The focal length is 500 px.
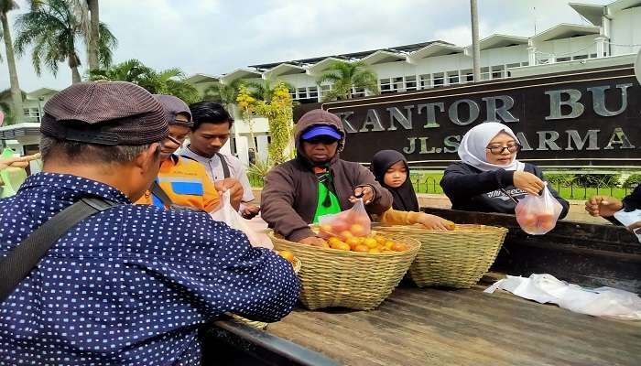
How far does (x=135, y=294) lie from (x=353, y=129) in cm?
936

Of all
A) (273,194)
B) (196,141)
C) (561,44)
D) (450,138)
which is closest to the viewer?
(273,194)

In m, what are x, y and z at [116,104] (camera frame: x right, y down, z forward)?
(-0.45, -0.17, 1.09)

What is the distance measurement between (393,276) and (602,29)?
23298mm

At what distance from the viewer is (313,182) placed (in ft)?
8.89

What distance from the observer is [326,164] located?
2.74 metres

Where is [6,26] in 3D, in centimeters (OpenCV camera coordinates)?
(-1653, -828, 2628)

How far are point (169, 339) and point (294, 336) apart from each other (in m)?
1.07

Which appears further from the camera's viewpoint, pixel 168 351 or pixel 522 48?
pixel 522 48

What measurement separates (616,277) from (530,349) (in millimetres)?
1010

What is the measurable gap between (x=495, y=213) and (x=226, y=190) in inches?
62.6

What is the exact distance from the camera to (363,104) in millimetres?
10016

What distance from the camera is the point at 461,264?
252 centimetres

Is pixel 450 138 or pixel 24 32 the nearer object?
pixel 450 138

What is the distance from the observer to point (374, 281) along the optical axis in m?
2.18

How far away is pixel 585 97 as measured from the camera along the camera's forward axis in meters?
7.62

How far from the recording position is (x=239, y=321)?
130 cm

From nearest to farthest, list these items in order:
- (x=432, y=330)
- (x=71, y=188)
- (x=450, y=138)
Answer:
(x=71, y=188)
(x=432, y=330)
(x=450, y=138)

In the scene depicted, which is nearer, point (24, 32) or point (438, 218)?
point (438, 218)

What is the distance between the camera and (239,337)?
4.05 ft

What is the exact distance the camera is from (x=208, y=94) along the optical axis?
35.0 metres

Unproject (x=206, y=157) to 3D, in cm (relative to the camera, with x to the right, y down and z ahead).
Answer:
(-74, -16, 324)

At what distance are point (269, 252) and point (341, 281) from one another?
0.95m
